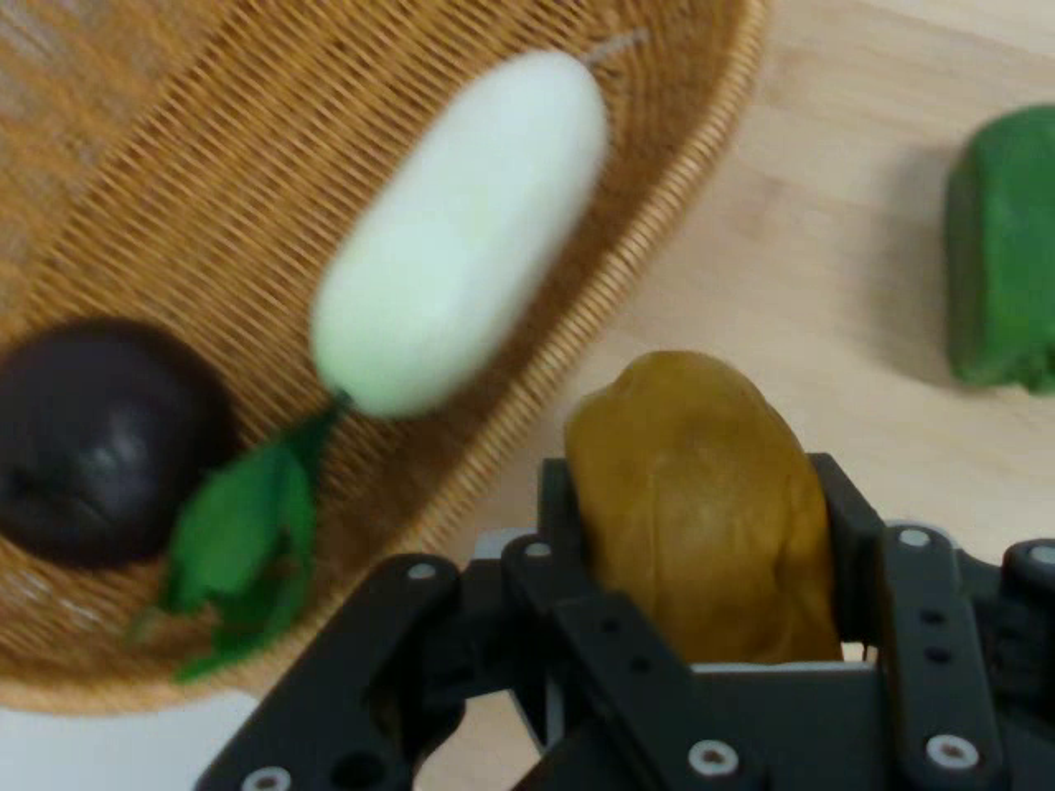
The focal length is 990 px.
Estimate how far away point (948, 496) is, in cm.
31.5
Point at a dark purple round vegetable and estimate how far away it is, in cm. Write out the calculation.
Location: (101, 439)
Opposite edges: (119, 320), (119, 567)
Size in the image = 567 - 320 = 247 px
Physical size ~ 7.5 cm
Distance = focal length * physical size / size in the image = 990 * 7.5 / 247 = 30.1 cm
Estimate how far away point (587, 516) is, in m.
0.161
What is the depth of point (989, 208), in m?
0.277
